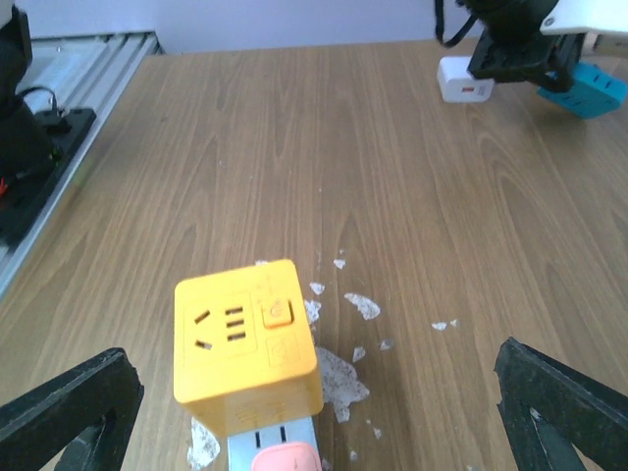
**Question:** which direction should the robot hand go, and how much, to face the pink charger straight on
**Answer:** The offset is 0.011 metres left and 0.070 metres down.

**Question:** In the approach direction, what's the distance between the fingertips and the plug near x=458, y=85?
**Answer:** Approx. 0.371 metres.

**Question:** Is the closest approach of the TCP's axis to the yellow cube within 0.04 metres? Answer yes or no.
**Answer:** No.

**Question:** Report the horizontal and vertical correction that brings the gripper in line with the plug near x=458, y=85.
**Answer:** Move the gripper 0.154 metres right and 0.036 metres up.

**Question:** Would the gripper still be short of the pink charger after advancing 0.01 metres in the direction it points? Answer yes or no.
**Answer:** Yes.

